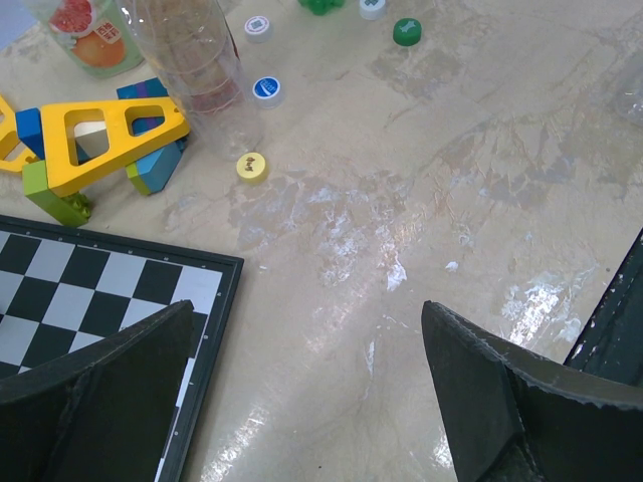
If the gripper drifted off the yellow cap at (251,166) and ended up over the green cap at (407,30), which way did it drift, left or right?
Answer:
right
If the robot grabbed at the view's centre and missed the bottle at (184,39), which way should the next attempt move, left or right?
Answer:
left
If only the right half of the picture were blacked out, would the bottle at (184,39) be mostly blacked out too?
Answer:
no
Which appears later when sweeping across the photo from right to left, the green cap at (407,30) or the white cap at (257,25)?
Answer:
the white cap
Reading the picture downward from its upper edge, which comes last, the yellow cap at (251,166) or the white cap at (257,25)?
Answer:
the yellow cap
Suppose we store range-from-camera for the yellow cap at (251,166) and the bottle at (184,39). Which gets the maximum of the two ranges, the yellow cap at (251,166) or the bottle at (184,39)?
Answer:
the yellow cap
